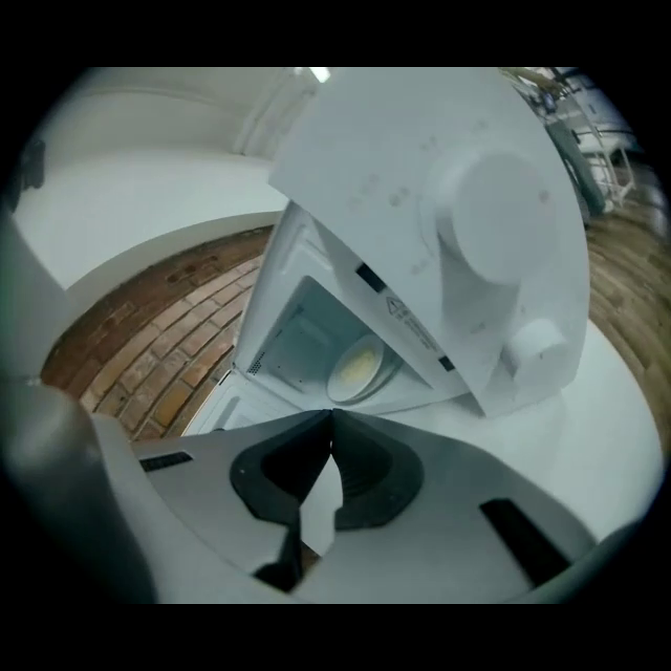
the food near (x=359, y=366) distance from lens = 29.6 cm
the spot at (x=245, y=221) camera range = 58.4 cm
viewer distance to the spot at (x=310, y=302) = 46.7 cm
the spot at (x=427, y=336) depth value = 11.7 cm
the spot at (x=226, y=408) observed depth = 25.5 cm
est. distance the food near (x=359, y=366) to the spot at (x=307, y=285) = 20.9 cm
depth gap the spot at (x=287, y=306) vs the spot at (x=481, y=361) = 7.1 cm
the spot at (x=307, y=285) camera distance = 12.8 cm
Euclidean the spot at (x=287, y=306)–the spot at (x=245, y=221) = 75.4 cm
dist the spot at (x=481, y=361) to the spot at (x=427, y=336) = 4.7 cm
